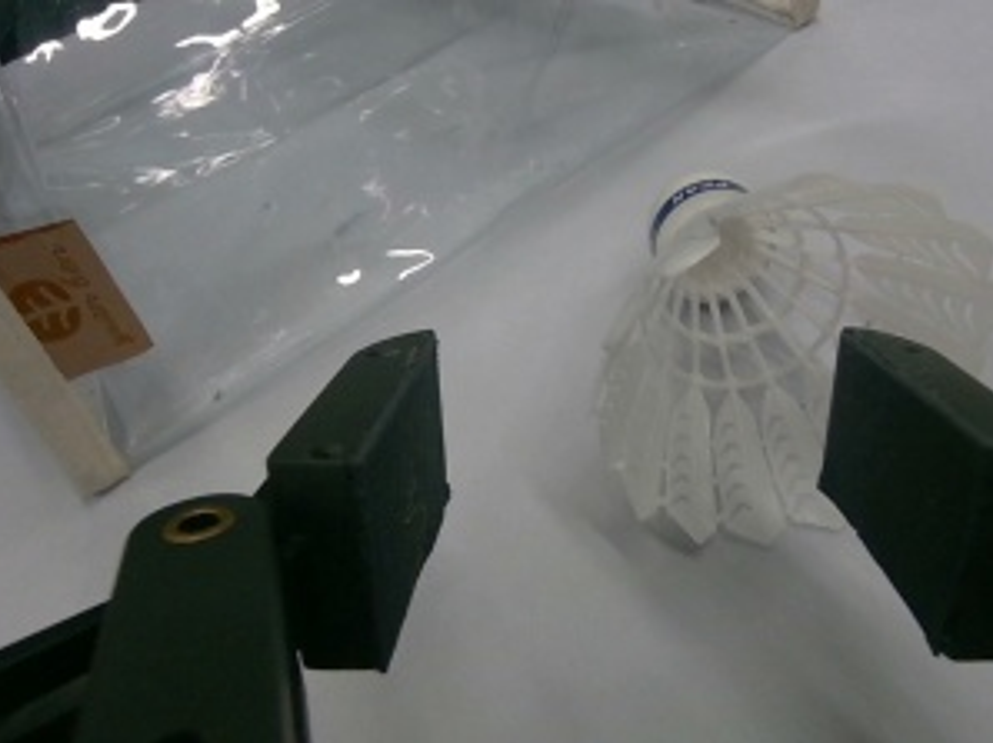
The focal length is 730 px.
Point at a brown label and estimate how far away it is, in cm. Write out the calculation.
Position in the image: (61, 301)
Opposite edges: (21, 233), (115, 363)
Apparent span = √((115 − 21)² + (363 − 233)²) = 160 px
Real span ≈ 3.0 cm
Distance from the camera = focal length × real span / apparent span = 730 × 3.0 / 160 = 13.7 cm
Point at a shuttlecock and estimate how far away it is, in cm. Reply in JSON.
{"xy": [788, 358], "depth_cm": 15.0}
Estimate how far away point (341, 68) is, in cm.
27.9
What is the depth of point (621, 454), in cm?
14.1
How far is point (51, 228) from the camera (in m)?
0.133
